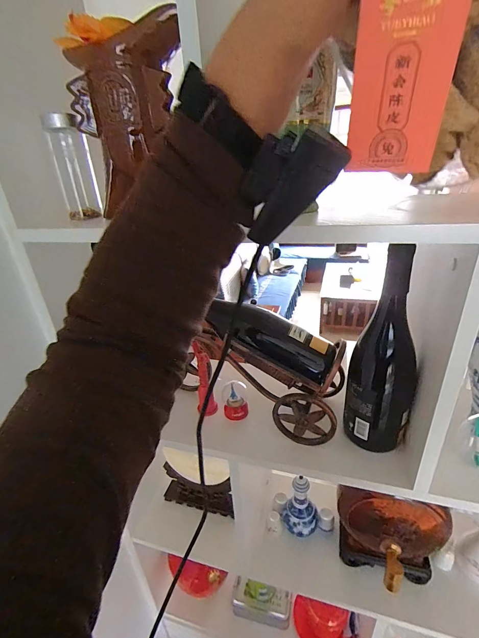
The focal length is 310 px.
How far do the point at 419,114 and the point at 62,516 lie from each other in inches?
11.68

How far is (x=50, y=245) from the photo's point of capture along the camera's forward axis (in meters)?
0.42

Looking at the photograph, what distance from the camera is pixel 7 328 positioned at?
411mm

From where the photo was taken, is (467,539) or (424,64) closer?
(424,64)

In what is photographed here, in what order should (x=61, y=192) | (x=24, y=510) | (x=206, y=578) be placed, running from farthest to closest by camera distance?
(x=206, y=578) → (x=61, y=192) → (x=24, y=510)

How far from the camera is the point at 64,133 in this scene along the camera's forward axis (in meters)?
0.39

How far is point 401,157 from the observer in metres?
0.19

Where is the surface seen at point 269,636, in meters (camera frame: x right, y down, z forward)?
(0.073, 0.766, 0.756)

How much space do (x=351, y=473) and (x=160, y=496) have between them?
1.546 feet

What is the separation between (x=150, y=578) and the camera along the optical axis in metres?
0.79

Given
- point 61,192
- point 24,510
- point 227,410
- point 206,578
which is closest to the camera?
point 24,510

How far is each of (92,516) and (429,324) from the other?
403mm

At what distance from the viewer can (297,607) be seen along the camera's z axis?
787 millimetres

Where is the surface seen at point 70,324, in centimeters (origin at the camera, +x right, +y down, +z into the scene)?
(-11.1, 0.4, 20.7)

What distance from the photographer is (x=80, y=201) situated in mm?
428

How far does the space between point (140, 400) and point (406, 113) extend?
24.0 centimetres

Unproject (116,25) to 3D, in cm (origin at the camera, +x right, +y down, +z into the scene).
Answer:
(-13.2, -31.5, 33.6)

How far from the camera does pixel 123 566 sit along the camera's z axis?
0.59 m

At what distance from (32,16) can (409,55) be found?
47.4 centimetres

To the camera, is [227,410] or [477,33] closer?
[477,33]

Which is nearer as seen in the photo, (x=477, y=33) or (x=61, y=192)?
(x=477, y=33)

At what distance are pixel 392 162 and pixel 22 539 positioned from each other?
0.29 m

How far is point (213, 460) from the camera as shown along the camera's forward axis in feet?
2.26
